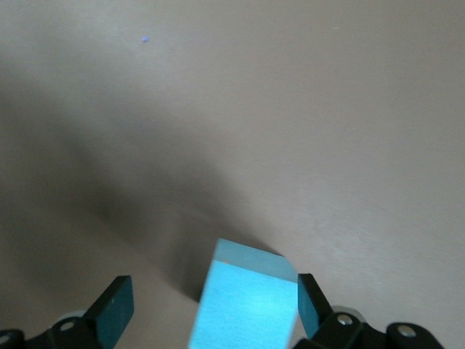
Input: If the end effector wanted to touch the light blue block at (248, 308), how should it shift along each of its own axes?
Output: right 19 millimeters, down 24 millimeters, forward 8 millimeters
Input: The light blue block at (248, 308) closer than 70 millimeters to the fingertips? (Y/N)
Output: Y
